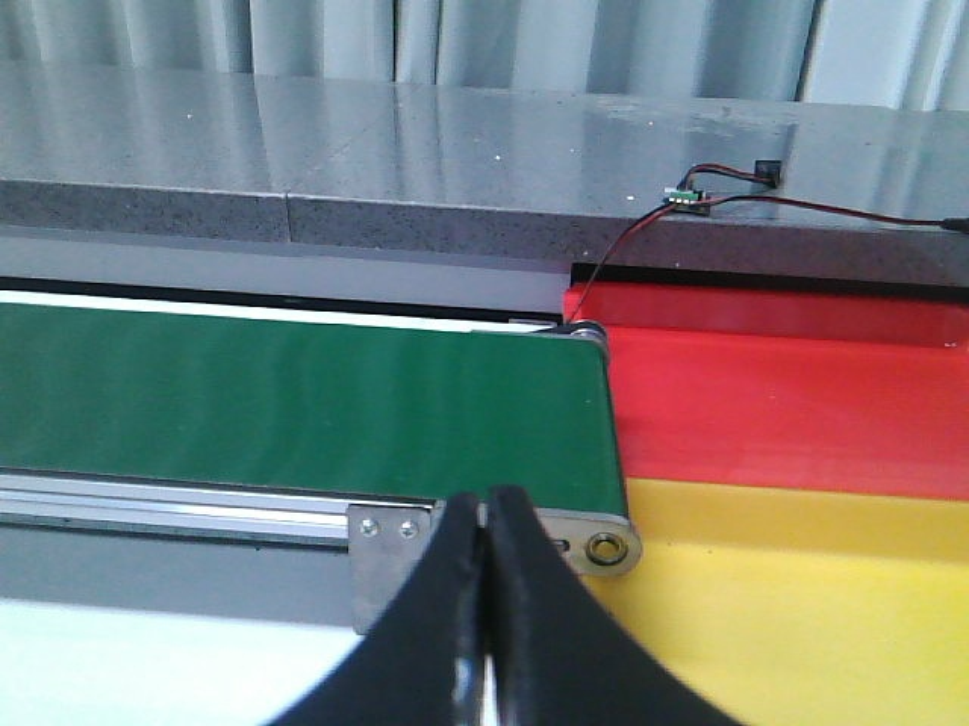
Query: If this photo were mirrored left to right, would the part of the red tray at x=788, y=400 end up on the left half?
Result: yes
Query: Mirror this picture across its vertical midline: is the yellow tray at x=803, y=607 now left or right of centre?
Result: left
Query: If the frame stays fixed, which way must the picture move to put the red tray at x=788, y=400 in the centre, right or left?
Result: left
